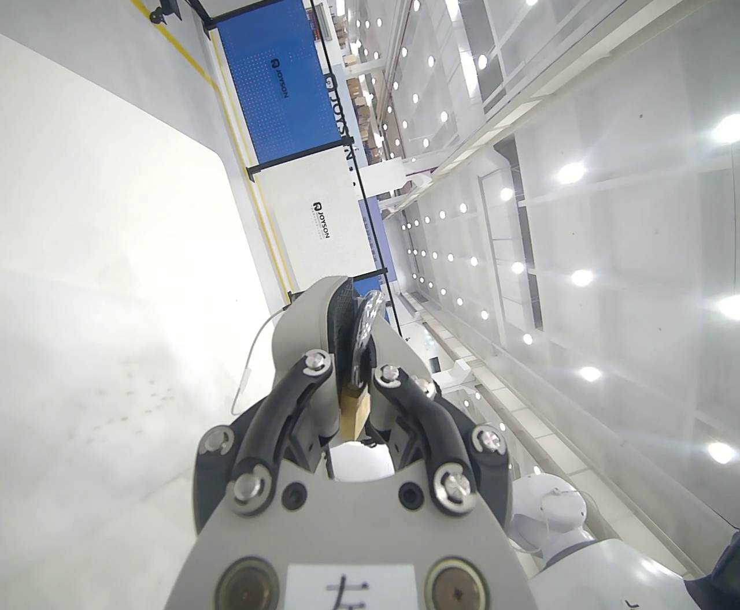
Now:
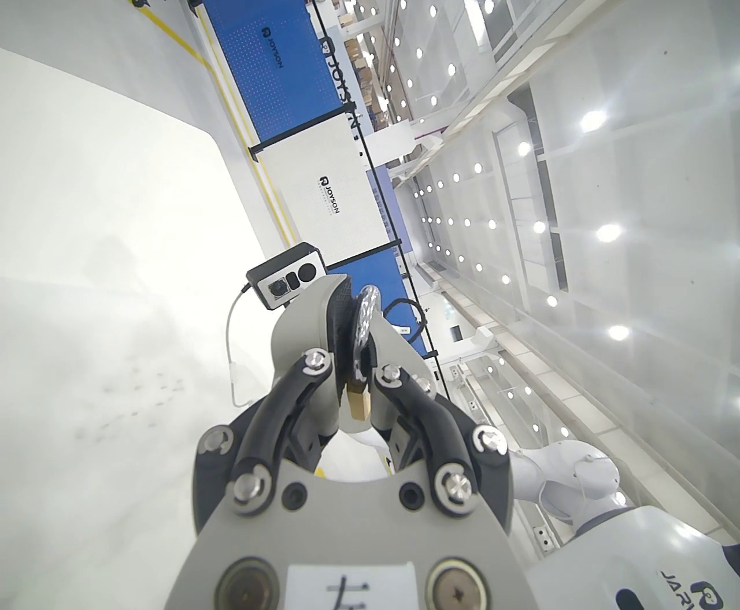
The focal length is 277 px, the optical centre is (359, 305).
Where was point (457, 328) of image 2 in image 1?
[435, 359]
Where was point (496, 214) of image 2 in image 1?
[478, 252]
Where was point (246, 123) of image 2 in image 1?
[246, 144]
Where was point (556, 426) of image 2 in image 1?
[529, 465]
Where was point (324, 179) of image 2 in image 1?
[317, 204]
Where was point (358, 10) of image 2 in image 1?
[362, 53]
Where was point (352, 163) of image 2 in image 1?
[346, 192]
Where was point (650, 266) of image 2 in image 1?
[620, 311]
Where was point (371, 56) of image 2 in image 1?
[370, 96]
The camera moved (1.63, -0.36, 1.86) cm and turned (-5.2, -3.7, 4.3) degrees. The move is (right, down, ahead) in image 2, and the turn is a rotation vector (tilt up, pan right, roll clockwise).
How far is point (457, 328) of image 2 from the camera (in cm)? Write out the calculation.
In image 1: (435, 359)
Lens distortion: small
With the camera's turn undone = (435, 359) rotated by (5.2, 3.7, -4.3) degrees = (456, 328)
Shift in x = 456 - 457 = -1 px, too small to triangulate
Estimated depth: about 677.6 cm
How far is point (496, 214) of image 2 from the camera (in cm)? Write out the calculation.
In image 1: (478, 252)
Lens distortion: small
With the camera's turn undone = (478, 252) rotated by (5.2, 3.7, -4.3) degrees = (497, 213)
Shift in x = 497 - 496 = 1 px, too small to triangulate
Estimated depth: about 546.2 cm
